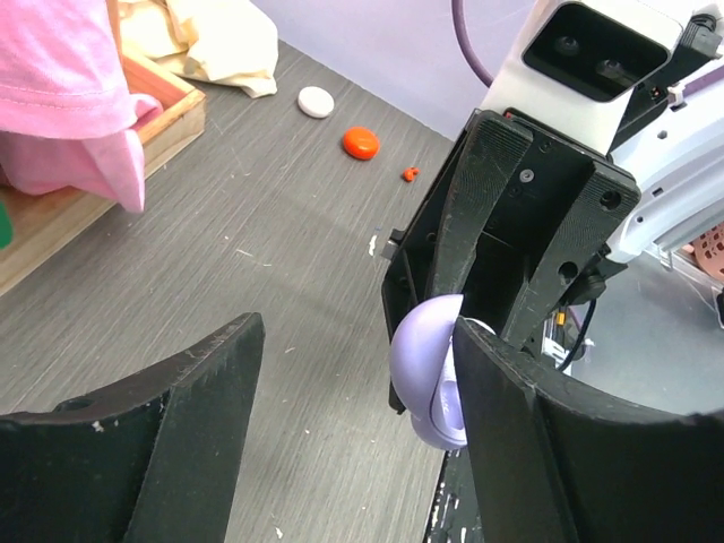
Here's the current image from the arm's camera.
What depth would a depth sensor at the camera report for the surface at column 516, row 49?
18 cm.
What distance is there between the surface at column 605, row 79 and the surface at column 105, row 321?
39 cm.
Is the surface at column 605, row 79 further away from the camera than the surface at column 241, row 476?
No.
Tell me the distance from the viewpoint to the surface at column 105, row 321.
37 cm.
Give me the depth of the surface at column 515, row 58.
18 cm.
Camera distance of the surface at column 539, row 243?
19 cm.
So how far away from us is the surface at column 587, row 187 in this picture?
17 cm.
